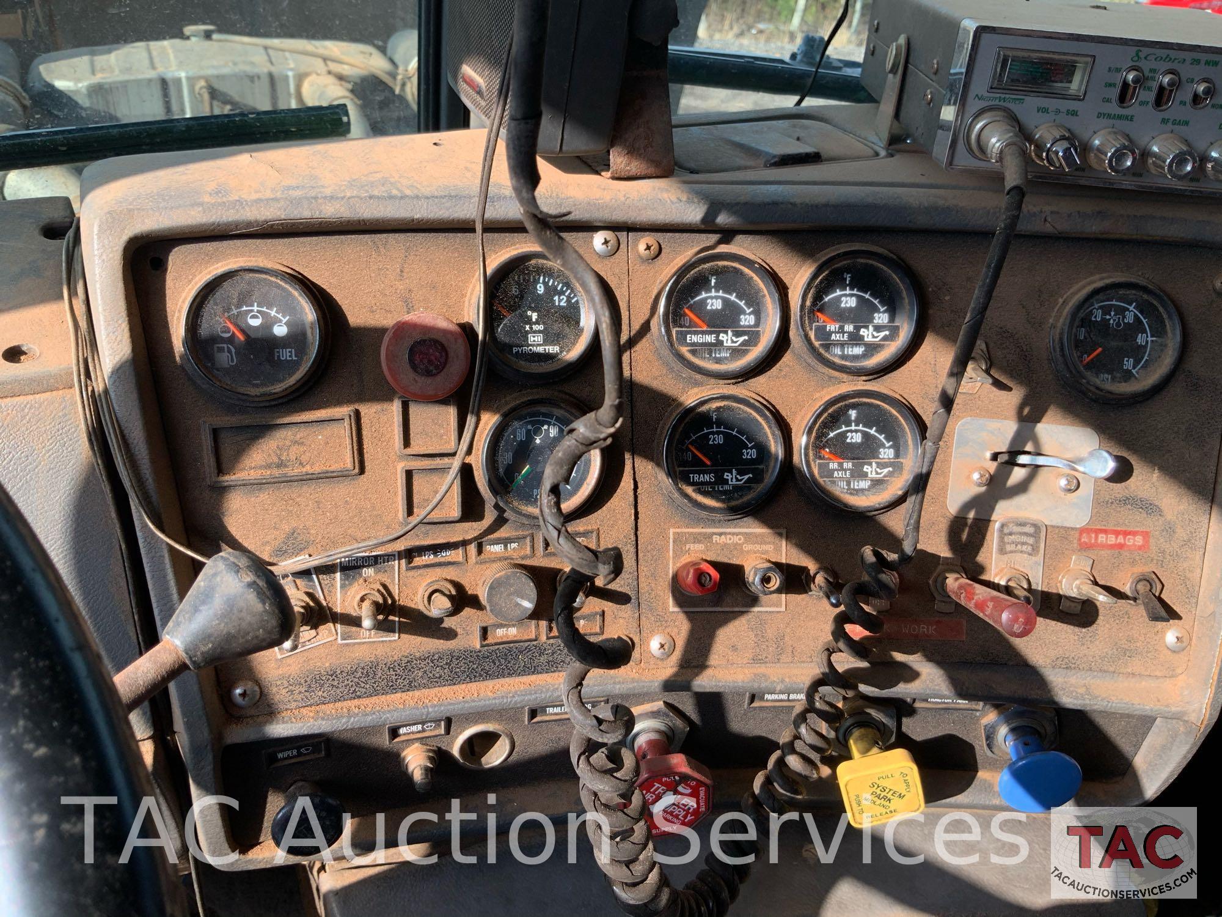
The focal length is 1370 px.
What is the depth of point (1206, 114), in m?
0.572
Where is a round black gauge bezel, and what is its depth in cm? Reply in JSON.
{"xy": [214, 380], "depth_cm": 57.2}
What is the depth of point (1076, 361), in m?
0.614
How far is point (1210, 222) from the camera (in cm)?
60.0
